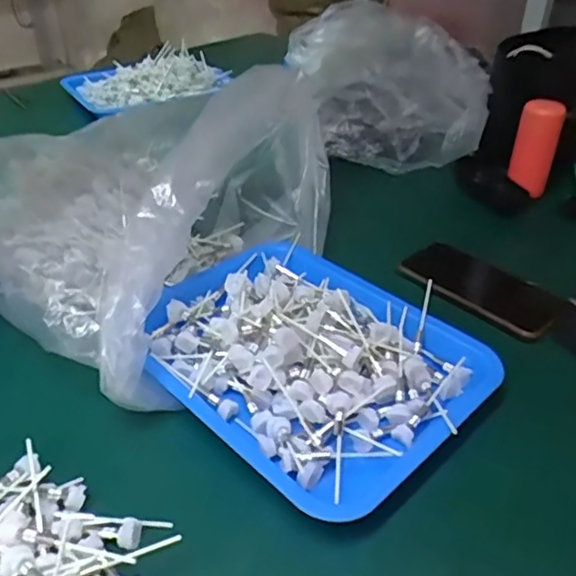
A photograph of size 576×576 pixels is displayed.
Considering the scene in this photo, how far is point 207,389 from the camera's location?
0.480 m

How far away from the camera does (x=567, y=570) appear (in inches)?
15.34

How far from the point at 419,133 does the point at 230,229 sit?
346mm

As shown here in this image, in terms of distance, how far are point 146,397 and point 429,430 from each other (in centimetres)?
21.6

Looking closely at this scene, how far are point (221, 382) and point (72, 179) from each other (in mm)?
285

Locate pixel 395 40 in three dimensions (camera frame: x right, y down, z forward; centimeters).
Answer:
(14.8, -34.0, 82.2)

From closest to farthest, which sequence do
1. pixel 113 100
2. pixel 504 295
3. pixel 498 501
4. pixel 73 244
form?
pixel 498 501, pixel 73 244, pixel 504 295, pixel 113 100

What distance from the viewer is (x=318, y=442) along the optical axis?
0.436 m

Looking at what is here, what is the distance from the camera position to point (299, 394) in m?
0.451

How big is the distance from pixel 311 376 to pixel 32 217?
340 mm

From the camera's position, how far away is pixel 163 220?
49.2cm

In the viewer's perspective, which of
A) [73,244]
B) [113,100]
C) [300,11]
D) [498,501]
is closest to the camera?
[498,501]

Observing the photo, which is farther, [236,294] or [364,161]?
[364,161]

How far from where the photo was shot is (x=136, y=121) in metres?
0.692

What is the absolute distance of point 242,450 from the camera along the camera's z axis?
0.416m

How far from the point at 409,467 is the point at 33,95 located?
100.2cm

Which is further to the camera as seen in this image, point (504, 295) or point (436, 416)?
point (504, 295)

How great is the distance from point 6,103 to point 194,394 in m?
0.928

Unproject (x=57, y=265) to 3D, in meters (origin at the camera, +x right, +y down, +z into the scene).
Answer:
(-0.228, -0.022, 0.591)

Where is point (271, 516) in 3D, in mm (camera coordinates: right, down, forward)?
(-11, 156, 409)

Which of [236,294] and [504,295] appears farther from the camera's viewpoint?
[504,295]

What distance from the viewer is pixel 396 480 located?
0.407 meters

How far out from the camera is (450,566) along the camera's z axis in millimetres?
384
